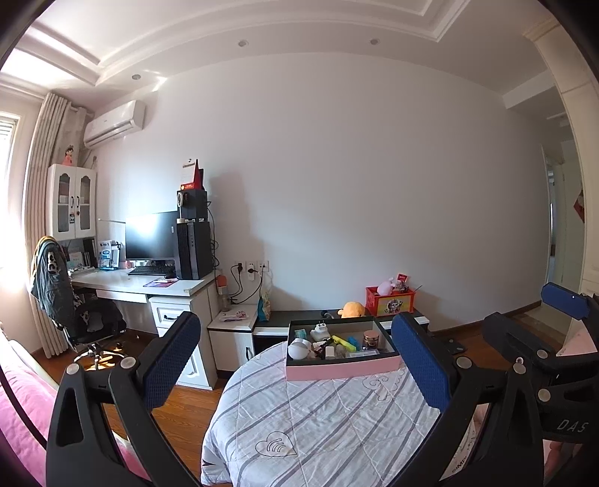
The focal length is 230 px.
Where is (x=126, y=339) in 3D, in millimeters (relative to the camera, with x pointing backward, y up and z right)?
(-1756, -954, -1717)

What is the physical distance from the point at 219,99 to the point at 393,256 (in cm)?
194.7

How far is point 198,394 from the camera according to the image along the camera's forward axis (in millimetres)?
1214

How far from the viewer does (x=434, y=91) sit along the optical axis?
1544mm

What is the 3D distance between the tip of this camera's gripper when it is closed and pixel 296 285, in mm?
1614

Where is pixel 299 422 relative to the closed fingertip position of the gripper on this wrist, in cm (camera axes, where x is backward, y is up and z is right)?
(-22.1, -30.6, 1.1)

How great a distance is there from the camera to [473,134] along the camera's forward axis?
1.56 metres

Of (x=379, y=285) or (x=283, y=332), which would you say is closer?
(x=283, y=332)

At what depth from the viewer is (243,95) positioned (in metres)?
1.61

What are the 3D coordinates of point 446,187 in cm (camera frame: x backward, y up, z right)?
(-162.8, 51.2, 132.0)

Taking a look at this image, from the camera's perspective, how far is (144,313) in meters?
1.84

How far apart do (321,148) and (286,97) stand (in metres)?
0.55

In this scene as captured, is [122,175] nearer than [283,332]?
No

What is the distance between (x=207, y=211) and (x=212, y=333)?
2.827ft

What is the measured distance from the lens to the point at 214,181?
167.4 cm

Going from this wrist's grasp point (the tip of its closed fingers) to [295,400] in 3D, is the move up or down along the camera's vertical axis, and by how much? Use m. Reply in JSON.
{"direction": "down", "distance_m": 0.298}

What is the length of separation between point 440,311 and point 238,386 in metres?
1.94

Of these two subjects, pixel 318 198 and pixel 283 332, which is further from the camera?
pixel 318 198

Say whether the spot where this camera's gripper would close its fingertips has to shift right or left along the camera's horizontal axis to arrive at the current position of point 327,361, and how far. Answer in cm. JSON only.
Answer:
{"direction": "right", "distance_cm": 7.8}

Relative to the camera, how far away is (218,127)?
5.376 ft

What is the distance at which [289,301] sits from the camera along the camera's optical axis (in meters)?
1.74

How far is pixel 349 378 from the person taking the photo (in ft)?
1.59

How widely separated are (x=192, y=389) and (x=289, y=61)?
107.06 inches

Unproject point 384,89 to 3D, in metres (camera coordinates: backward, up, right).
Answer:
(-1.571, 1.377, 0.794)

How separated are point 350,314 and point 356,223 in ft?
2.21
